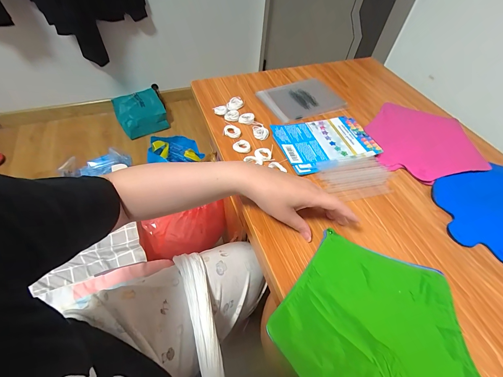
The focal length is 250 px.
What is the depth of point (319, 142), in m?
0.493
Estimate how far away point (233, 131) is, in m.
0.489
